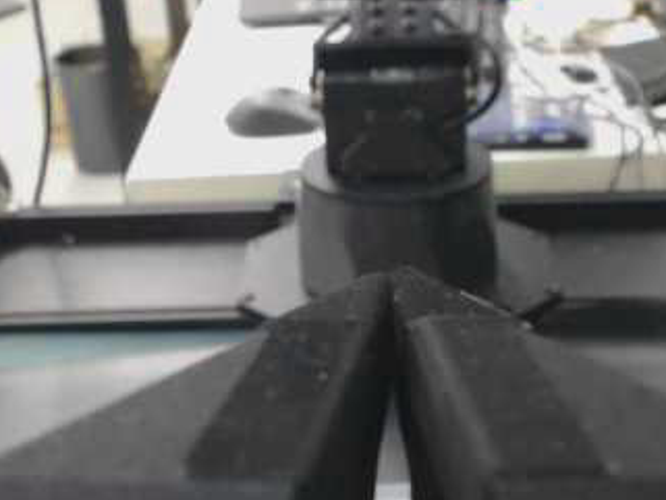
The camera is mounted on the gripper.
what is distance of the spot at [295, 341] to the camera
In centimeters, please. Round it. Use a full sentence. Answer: The camera is separated from the spot at [295, 341] by 12 centimeters.
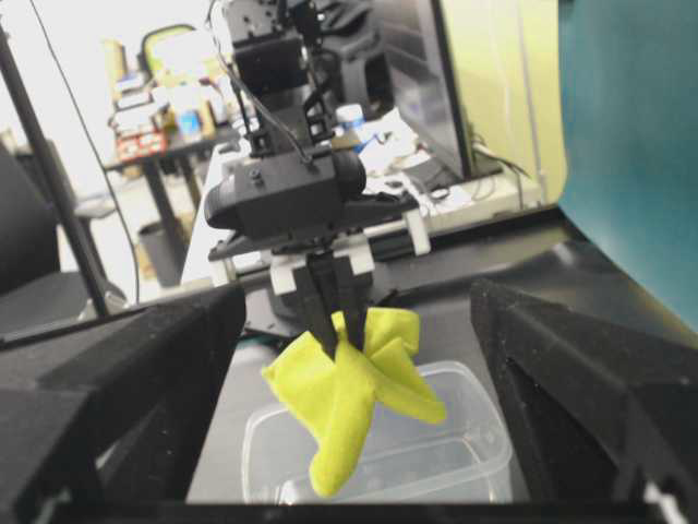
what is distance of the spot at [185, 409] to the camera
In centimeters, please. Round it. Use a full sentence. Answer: The camera is separated from the spot at [185, 409] by 13 centimeters.
